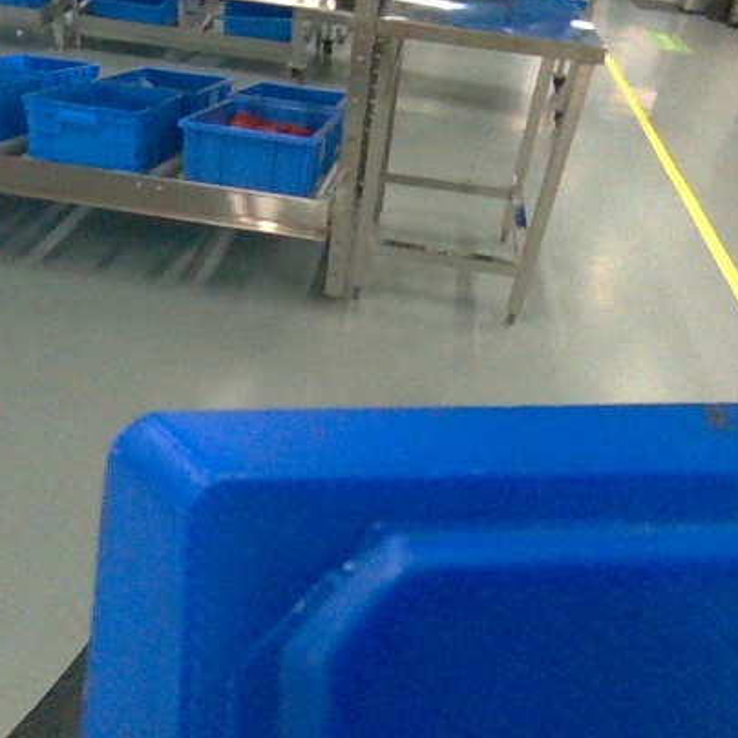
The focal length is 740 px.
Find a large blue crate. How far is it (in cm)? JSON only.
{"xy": [97, 125], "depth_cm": 190.3}
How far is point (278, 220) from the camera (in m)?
1.909
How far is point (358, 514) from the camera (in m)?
0.066
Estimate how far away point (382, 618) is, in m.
0.047
